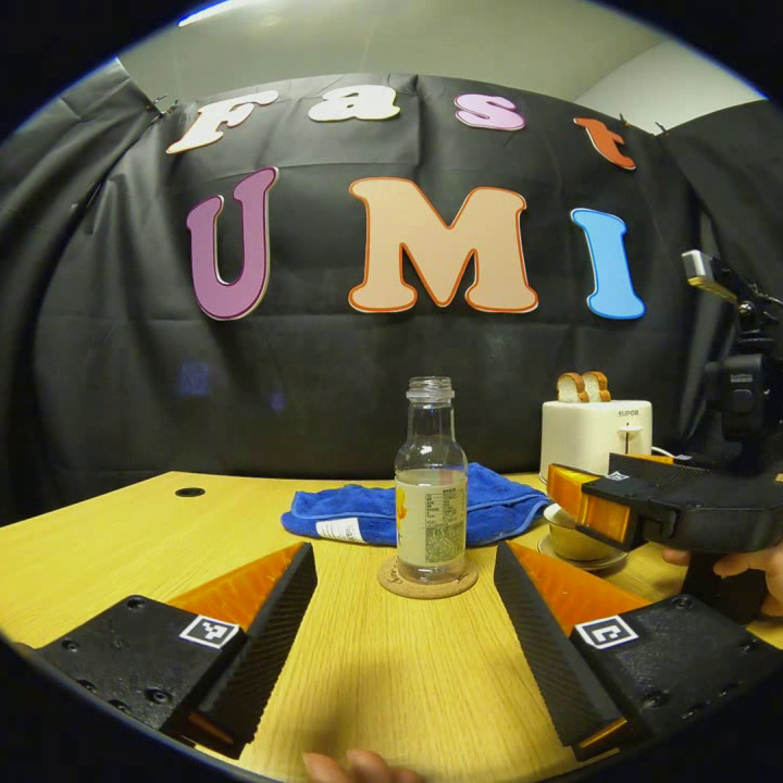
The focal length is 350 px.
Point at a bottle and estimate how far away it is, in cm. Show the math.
Location: (430, 463)
Edge pixels: (395, 480), (465, 480)
Size in pixels = 465 − 395 = 70 px
Actual size ≈ 5.4 cm
Depth = focal length × actual size ÷ size in pixels = 350 × 5.4 ÷ 70 = 27.0 cm
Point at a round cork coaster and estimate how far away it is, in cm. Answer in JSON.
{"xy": [405, 588], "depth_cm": 25.7}
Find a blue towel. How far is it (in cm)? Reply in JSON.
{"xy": [347, 512], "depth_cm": 38.9}
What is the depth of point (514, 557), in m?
0.130
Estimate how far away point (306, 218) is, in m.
0.555
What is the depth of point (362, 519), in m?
0.374
